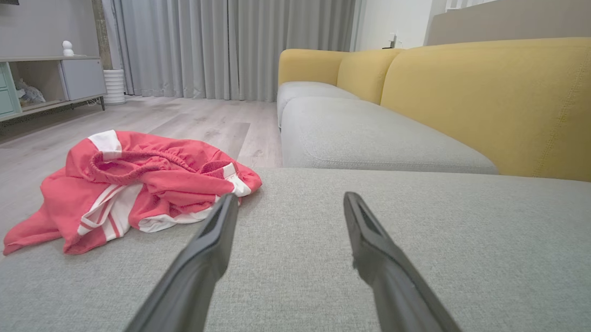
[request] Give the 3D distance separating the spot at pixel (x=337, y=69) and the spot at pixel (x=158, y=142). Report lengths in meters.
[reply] 2.720 meters
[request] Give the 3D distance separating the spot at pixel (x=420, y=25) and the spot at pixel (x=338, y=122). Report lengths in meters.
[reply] 1.447 meters
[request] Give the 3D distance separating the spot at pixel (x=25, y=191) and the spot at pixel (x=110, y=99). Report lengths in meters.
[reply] 2.155 meters
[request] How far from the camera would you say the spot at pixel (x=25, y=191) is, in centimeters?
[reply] 106.7 centimeters
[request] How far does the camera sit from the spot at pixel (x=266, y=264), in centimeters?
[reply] 24.4 centimeters
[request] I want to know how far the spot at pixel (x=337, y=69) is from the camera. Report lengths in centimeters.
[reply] 282.9 centimeters
